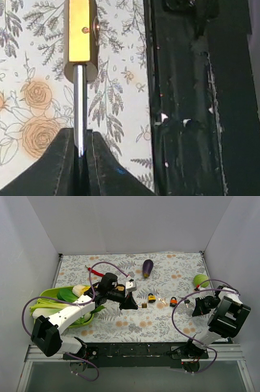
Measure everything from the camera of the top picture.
### Camera distance of the point at (162,179) (millimetres)?
374 millimeters

### The small brass padlock at (81,29) or the point at (169,101), farther from camera?
the point at (169,101)

### Measure how far the small brass padlock at (81,29) and the point at (169,101) are from each other. (in millimetres)
284 millimeters

### Could you tell me how far apart the point at (241,144) and the point at (162,179) really are (millimetres)?
99 millimeters

